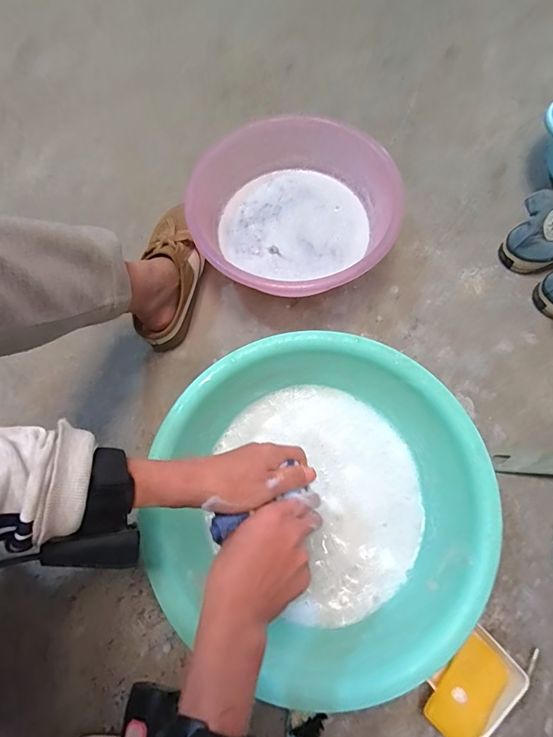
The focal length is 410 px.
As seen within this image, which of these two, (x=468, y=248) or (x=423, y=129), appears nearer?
(x=468, y=248)

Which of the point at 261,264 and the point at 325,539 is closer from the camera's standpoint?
the point at 325,539

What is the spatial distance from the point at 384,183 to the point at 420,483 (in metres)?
0.445

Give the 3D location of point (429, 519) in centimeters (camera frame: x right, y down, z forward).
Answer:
(18.7, 18.6, 50.0)

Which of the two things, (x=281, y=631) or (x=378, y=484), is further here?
(x=378, y=484)

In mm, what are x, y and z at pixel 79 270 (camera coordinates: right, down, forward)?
(-204, -102, 423)

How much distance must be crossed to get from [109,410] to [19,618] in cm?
28.0

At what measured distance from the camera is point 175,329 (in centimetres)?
60.0

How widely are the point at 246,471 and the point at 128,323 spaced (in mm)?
396

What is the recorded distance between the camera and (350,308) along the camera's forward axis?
2.106ft

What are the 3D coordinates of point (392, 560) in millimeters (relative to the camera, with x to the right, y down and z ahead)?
(140, 233, 495)

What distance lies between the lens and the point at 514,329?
24.92 inches

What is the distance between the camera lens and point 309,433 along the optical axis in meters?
0.542

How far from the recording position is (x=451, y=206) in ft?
2.309

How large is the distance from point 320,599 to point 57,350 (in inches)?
20.41

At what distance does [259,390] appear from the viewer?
1.770 feet

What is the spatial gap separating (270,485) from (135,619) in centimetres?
32.3

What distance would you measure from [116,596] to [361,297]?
21.30 inches

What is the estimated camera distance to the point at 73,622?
0.514 m

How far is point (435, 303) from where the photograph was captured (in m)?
0.644

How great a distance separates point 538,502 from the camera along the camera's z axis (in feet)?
1.795

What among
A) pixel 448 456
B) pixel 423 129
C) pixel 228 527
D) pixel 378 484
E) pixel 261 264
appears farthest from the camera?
pixel 423 129

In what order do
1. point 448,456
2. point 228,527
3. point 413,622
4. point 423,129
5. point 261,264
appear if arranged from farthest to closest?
point 423,129, point 261,264, point 448,456, point 413,622, point 228,527
